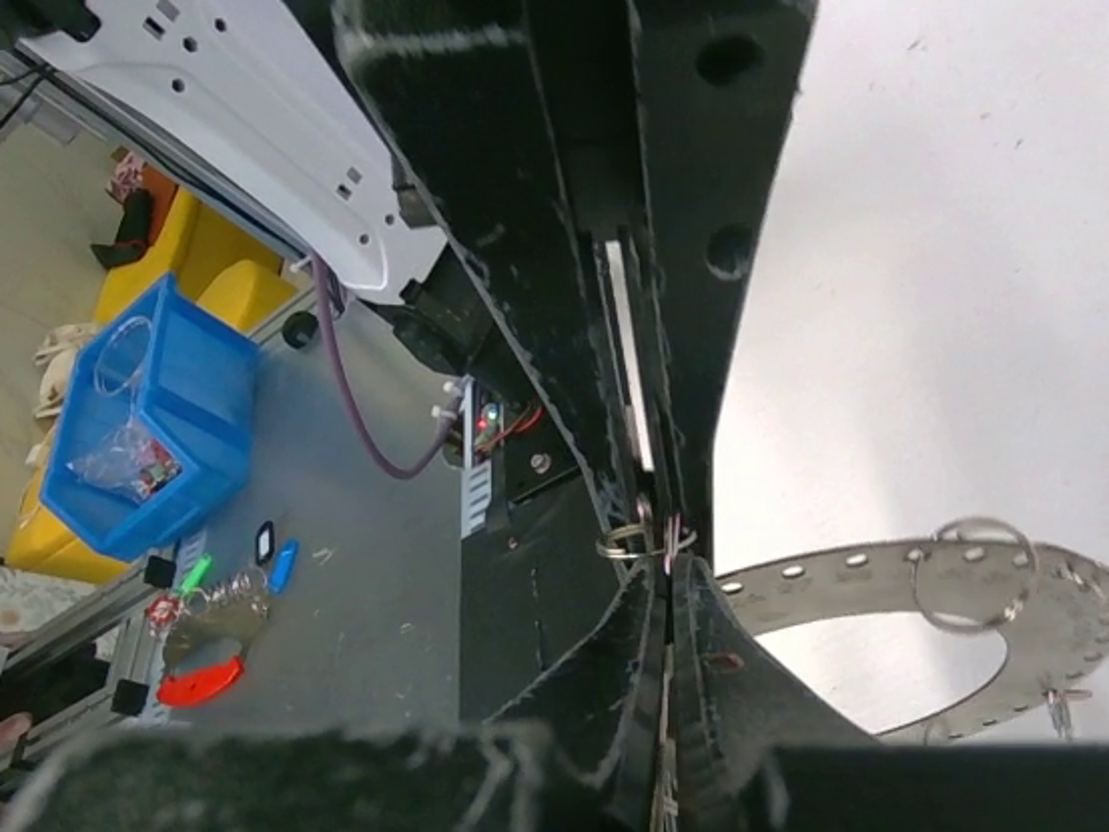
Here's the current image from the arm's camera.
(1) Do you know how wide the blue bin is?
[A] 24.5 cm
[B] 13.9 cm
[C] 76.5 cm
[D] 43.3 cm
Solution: A
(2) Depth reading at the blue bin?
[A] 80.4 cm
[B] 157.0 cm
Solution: A
